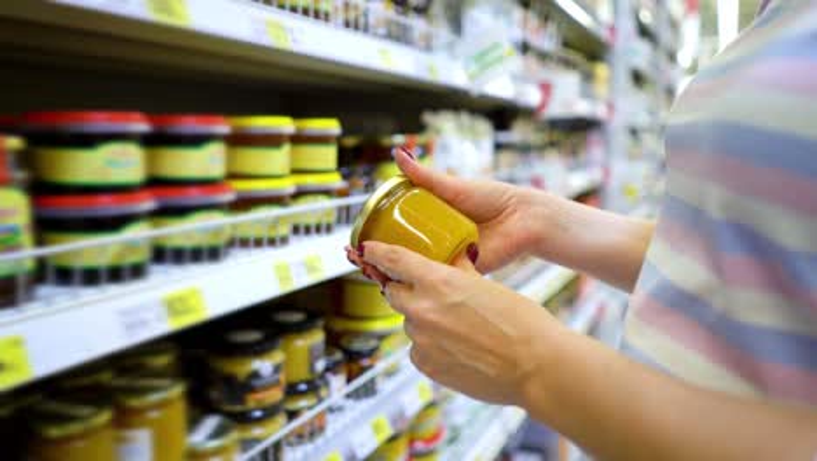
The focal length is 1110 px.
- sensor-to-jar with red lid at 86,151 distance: 33 in
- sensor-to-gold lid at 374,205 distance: 33 in
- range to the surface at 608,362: 29 in
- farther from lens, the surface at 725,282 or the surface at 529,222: the surface at 529,222
